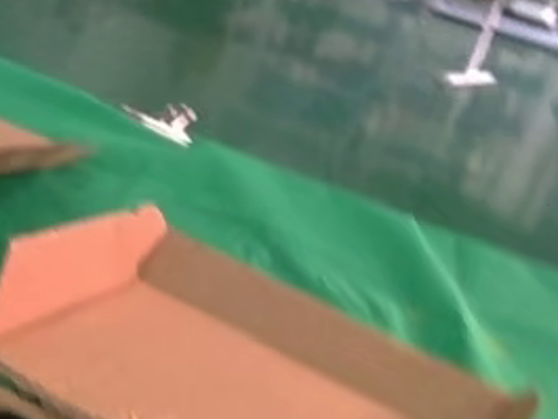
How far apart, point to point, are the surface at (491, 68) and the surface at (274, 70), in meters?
1.18m.
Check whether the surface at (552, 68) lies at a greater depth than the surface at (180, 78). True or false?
True.
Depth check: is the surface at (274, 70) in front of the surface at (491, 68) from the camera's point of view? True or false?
True.
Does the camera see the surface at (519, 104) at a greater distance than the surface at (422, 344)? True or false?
True.
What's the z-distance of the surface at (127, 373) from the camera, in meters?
0.40m.
